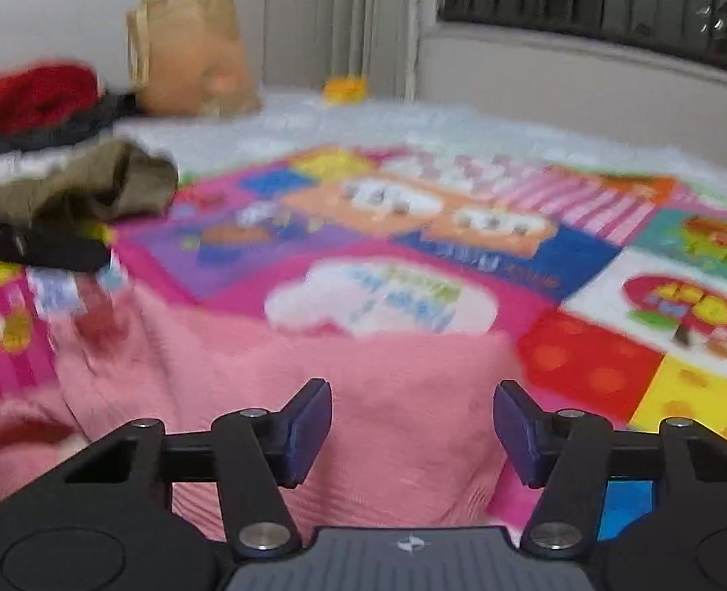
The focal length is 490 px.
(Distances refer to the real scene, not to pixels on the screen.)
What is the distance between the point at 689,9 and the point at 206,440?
91.29 inches

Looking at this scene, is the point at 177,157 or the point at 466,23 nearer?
the point at 177,157

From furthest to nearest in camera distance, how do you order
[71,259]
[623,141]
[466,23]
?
[466,23] > [623,141] > [71,259]

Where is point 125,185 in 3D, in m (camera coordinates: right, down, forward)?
(-0.303, -0.134, 0.563)

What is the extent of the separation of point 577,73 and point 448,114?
3.315ft

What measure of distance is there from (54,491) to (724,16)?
2.331 m

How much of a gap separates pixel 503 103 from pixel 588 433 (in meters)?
2.176

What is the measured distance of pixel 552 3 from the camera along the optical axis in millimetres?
1793

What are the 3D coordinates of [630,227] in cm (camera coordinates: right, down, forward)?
(32.6, -8.1, 54.0)

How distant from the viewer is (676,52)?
1569 mm

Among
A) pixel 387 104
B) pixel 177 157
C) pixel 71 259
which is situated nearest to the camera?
pixel 71 259

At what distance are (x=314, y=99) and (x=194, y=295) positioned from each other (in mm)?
1169

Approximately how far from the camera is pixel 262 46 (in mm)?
1908

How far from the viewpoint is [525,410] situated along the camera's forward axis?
0.345 feet

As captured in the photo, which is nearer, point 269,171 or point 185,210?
point 185,210

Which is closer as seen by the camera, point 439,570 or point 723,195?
point 439,570

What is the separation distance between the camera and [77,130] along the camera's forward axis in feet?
3.063

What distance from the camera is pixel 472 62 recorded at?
200.4cm

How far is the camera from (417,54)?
2112 mm

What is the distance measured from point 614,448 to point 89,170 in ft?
1.958

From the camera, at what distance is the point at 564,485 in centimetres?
6.7

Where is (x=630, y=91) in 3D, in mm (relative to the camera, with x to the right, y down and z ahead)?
(1081, -833, 1687)

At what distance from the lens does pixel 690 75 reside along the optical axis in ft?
4.980
